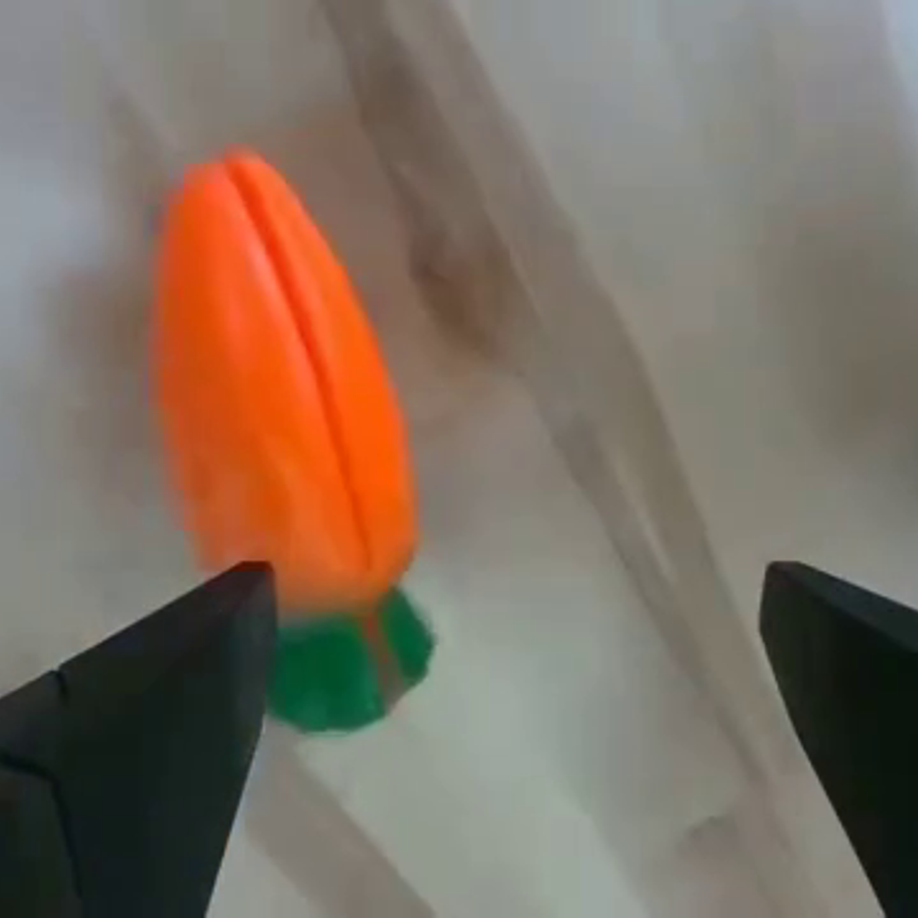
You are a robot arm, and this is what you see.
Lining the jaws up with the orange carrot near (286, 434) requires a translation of 0.036 m left and 0.017 m up.
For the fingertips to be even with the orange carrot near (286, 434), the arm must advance 0.017 m.
